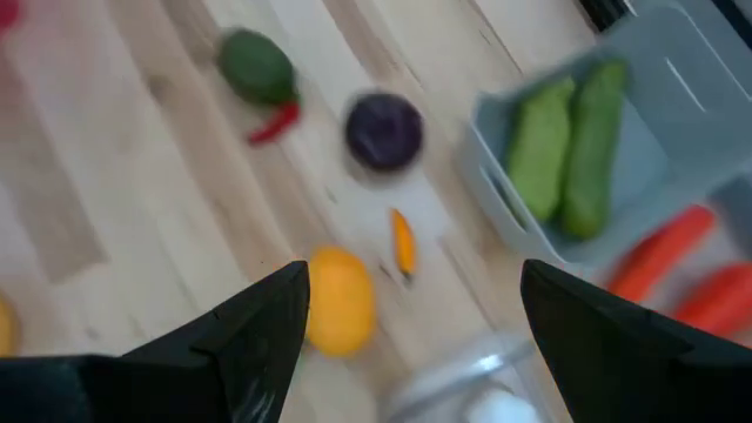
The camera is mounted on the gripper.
Tallying items from right to left across the image, does the green fruit at x=255, y=65 get tallied before the purple round at x=384, y=129?
A) no B) yes
-> A) no
To push the green fruit at x=255, y=65 toward the purple round at x=384, y=129, which side of the green fruit at x=255, y=65 does my hand go on, right or left, from the camera's view?
A) left B) right
-> A) left
